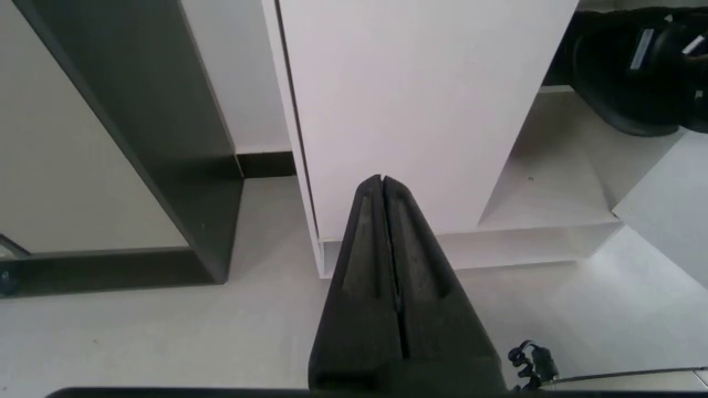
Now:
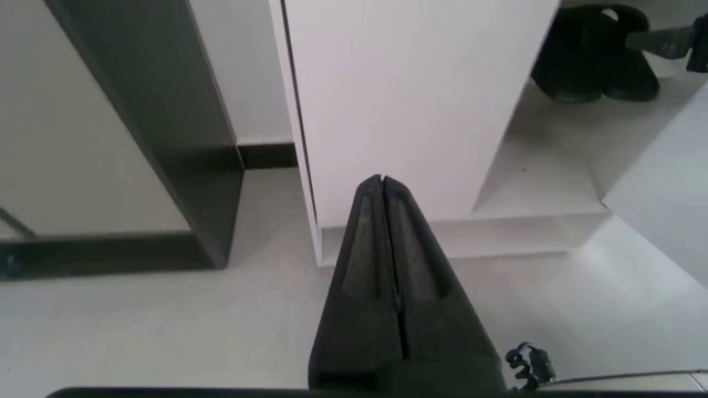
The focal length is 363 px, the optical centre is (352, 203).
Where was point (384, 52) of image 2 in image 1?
[388, 65]
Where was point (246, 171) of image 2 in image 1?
[245, 181]
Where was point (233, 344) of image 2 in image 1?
[234, 361]
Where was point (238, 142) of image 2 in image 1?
[237, 150]
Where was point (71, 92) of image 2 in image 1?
[59, 109]
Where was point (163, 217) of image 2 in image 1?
[158, 232]
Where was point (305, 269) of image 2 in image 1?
[307, 282]
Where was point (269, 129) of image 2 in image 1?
[268, 138]
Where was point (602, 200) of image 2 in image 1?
[612, 210]
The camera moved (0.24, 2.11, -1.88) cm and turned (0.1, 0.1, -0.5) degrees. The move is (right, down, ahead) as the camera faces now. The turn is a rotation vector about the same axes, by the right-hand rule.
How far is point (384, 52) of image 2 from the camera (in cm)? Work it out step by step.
Match in image 1: (388, 65)
Lens distortion: small
Without the rotation = (388, 65) rotated by (-0.1, -0.1, 0.5) degrees = (389, 66)
Disparity in y = 66 - 52 = 14 px
Pixels from centre = 66 - 203 = -137 px
Depth = (focal length × move down - pixels from centre × move ahead) / disparity = (363 × 2.11 - (-137) × (-1.88)) / 14 = (765.93 - 257.56) / 14 = 508.37 / 14 = 36.3 cm
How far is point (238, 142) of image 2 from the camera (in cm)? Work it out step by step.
Match in image 1: (237, 150)
Lens distortion: small
Without the rotation = (237, 150) rotated by (-0.1, -0.1, 0.5) degrees = (237, 150)
Disparity in y = 150 - 142 = 8 px, too small to triangulate
Depth by eye ≈ 77.7 cm
